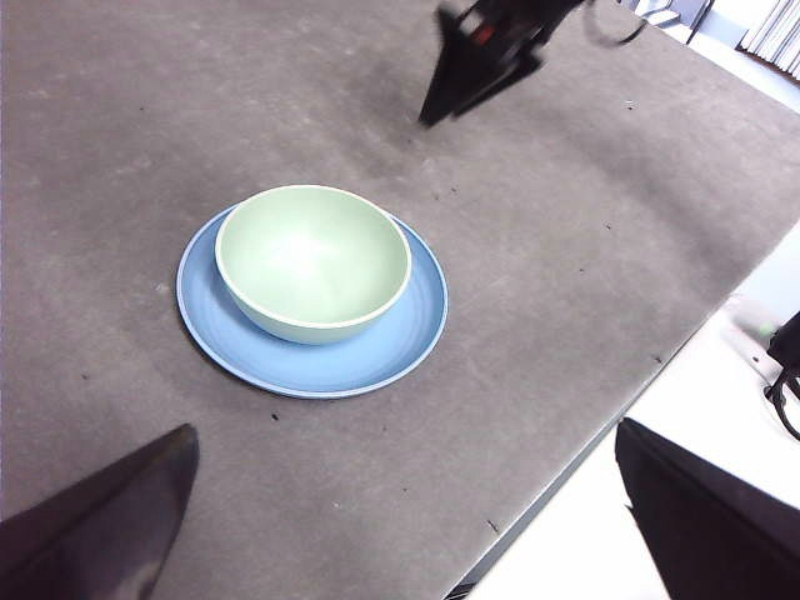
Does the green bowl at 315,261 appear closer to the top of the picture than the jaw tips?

Yes.

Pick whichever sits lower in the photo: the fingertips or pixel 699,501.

Pixel 699,501.

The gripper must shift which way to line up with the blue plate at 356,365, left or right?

Left.

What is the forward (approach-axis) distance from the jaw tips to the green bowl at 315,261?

34.5 centimeters.

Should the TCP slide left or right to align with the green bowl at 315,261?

Left.

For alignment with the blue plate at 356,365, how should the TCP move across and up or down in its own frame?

Left 3.9 centimeters; down 11.8 centimeters.

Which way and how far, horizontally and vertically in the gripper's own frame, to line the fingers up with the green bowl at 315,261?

Left 7.9 centimeters; down 6.3 centimeters.

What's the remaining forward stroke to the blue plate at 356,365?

26.5 centimeters.

